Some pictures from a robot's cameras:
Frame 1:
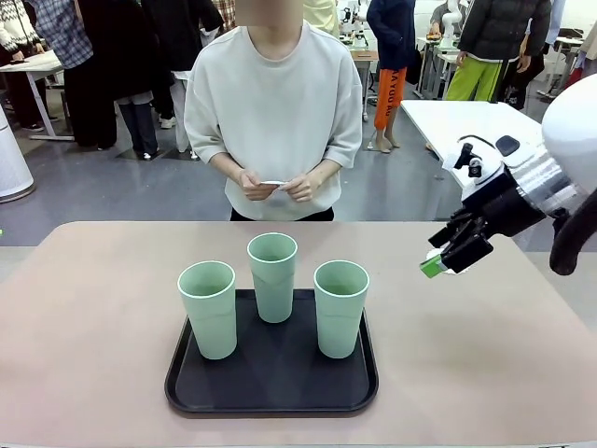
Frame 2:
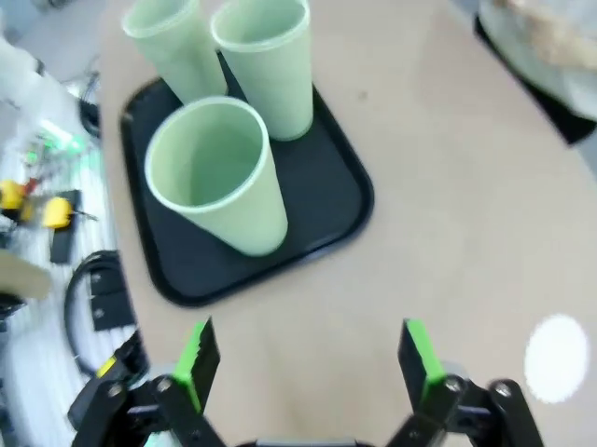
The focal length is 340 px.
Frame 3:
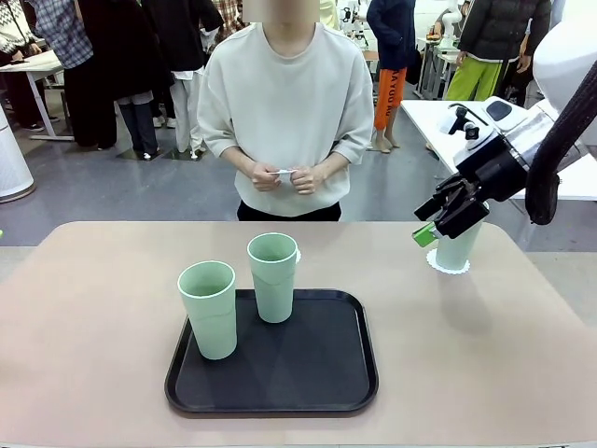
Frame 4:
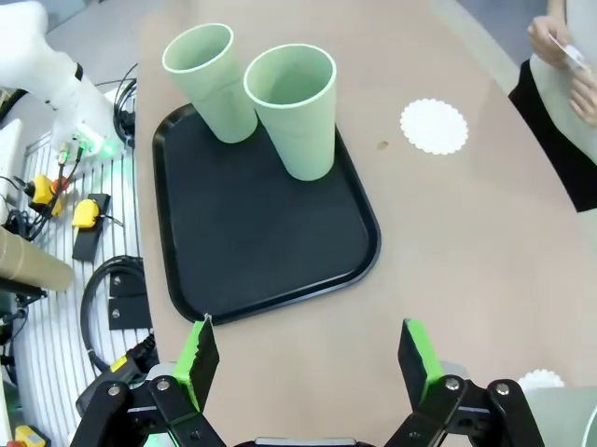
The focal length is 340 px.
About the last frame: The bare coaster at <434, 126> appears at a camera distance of 0.431 m.
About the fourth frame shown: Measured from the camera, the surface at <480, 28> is 1.591 m away.
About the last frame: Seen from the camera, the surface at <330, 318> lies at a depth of 0.370 m.
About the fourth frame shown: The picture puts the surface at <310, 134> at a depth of 0.322 m.
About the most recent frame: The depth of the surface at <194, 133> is 0.480 m.
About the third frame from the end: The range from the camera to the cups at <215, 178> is 0.309 m.
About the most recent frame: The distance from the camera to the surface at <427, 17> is 0.510 m.
